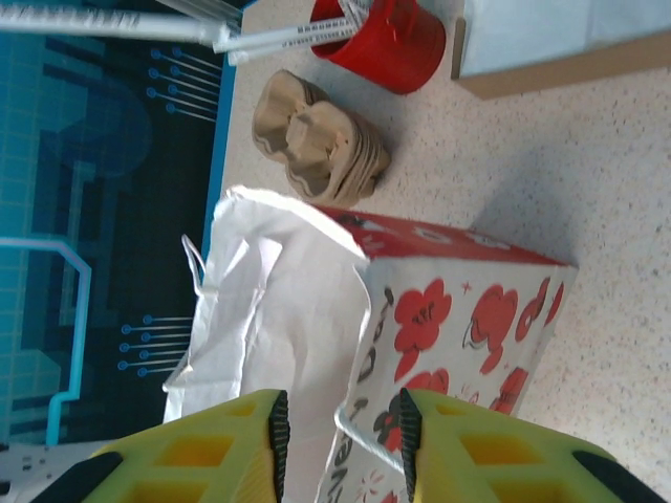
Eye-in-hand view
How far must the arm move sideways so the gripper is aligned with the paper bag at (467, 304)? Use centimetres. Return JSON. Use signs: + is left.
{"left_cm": -6.7}

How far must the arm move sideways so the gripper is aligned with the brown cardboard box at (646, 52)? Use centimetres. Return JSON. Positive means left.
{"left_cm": -21.2}

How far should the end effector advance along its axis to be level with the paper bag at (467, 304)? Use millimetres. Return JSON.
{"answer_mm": 117}

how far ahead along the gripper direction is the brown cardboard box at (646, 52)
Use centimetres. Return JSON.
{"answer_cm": 24.8}

